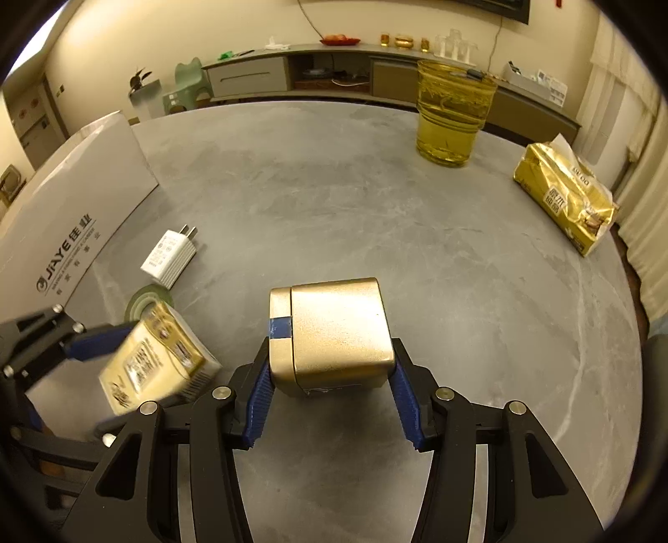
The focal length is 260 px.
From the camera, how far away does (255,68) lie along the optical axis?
44.36 inches

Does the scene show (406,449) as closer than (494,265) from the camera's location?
Yes

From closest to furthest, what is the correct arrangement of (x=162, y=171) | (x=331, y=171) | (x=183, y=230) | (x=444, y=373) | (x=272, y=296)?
(x=272, y=296) < (x=444, y=373) < (x=183, y=230) < (x=331, y=171) < (x=162, y=171)

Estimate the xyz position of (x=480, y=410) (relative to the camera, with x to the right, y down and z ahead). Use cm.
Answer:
(5.2, 4.7, 6.9)

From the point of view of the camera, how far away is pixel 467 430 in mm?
58

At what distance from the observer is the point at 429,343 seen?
0.496ft

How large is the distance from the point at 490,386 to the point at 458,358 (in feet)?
0.10

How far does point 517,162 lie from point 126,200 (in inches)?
20.75

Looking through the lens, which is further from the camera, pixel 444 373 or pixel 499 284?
pixel 499 284

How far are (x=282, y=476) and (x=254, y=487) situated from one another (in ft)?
0.07

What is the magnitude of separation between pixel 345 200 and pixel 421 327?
0.426 ft

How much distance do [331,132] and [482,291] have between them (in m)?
0.27

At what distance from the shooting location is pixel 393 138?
0.29 metres

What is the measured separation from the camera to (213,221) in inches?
8.75

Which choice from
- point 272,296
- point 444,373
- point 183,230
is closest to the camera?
point 272,296

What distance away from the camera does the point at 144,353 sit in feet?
0.37

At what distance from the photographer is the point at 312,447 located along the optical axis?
12.2cm

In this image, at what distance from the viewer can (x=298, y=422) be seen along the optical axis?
0.13 m

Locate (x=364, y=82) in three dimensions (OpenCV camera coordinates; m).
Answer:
(0.189, -1.079, 1.128)

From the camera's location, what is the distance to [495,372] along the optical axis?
0.445ft

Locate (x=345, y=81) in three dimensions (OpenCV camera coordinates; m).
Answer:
(0.085, -1.108, 1.159)

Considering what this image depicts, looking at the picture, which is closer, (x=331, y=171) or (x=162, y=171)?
(x=331, y=171)

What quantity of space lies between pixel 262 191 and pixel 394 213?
0.13m
